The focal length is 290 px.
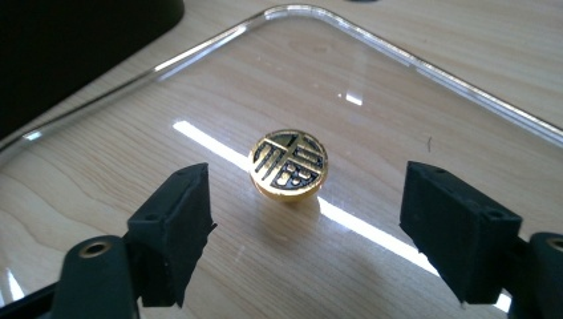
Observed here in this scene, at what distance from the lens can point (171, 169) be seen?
0.499 ft

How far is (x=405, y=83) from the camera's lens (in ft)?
0.60

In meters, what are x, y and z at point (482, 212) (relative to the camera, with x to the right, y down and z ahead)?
(0.045, 0.012, 0.064)

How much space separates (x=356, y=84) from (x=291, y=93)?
42 mm

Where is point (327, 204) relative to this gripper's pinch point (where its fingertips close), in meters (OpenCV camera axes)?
(0.013, 0.015, 0.026)

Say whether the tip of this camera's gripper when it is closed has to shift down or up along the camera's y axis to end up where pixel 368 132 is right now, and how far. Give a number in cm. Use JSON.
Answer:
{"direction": "up", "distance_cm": 2.2}

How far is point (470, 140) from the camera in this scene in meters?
0.16

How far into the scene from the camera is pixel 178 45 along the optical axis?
0.21 metres

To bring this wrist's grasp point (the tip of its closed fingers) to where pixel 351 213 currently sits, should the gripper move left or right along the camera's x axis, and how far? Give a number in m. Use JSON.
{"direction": "right", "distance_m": 0.024}

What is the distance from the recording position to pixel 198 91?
0.19 meters

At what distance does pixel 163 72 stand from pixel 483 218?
0.647 feet

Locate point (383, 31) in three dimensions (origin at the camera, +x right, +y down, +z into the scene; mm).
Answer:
(77, -97, 218)

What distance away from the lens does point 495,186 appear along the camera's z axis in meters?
0.14

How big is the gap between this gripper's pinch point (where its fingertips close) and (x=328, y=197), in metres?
0.03

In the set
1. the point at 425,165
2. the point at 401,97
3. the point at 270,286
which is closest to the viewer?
the point at 425,165

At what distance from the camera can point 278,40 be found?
213mm

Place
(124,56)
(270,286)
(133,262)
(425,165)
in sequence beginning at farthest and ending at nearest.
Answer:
(124,56)
(270,286)
(425,165)
(133,262)

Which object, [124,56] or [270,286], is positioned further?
[124,56]

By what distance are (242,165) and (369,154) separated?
2.66 inches

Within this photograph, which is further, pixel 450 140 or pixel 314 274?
pixel 450 140

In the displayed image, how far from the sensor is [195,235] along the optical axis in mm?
80

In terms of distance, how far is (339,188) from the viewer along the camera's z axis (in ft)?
0.47

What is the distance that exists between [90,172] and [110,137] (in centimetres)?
2.3

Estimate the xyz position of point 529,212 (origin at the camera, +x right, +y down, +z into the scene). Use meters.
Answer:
(0.115, 0.024, 0.132)

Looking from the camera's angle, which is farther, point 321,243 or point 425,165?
point 321,243

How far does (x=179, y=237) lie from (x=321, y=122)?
116 millimetres

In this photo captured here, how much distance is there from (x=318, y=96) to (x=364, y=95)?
1.13 inches
